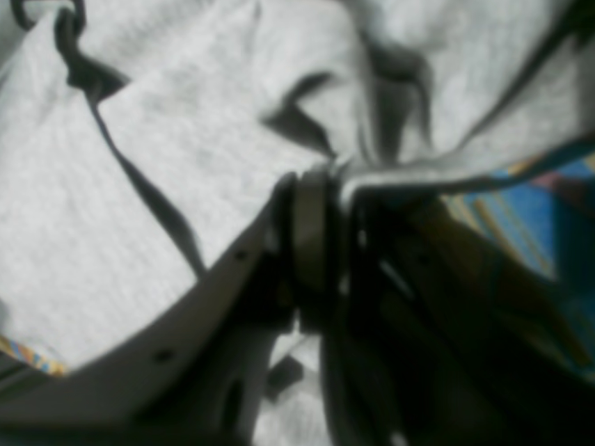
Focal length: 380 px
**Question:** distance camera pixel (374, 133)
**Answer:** 101 millimeters.

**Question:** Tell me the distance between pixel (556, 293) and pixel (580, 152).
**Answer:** 41 millimeters.

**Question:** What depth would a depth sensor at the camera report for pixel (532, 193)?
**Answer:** 94 millimeters.

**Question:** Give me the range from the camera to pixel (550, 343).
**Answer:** 100 millimeters.

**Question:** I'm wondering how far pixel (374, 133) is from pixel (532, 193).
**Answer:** 44 millimeters.

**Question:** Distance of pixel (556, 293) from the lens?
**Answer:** 102 millimeters.

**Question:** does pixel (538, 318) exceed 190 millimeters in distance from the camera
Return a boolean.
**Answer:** False

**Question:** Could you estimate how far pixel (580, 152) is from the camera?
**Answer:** 86 millimeters.

